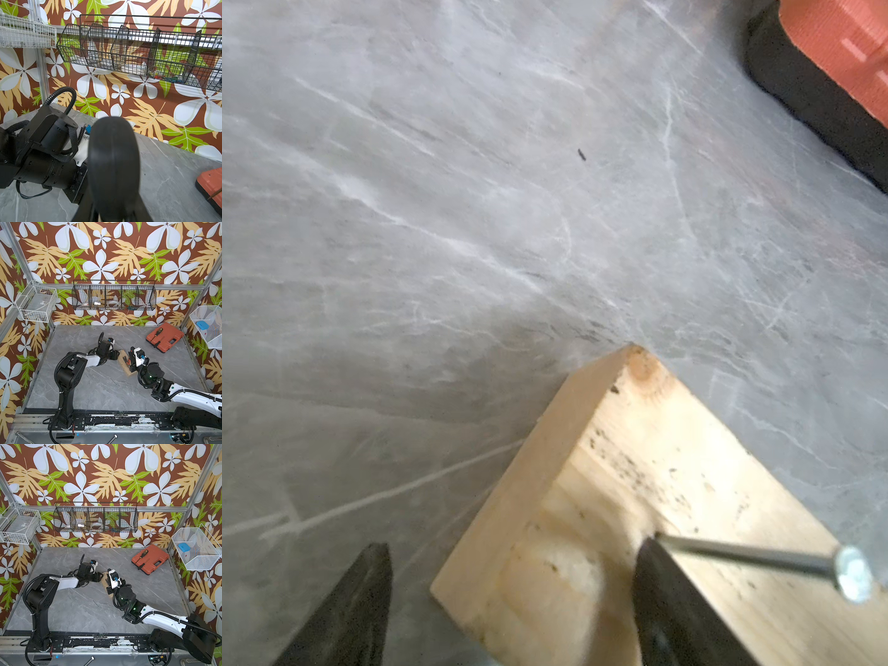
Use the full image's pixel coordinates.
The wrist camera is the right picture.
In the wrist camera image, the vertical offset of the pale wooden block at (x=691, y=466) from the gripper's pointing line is 7 mm up.
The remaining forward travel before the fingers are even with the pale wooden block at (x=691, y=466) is 23 mm.
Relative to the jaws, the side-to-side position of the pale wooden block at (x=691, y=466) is 49 mm to the right.
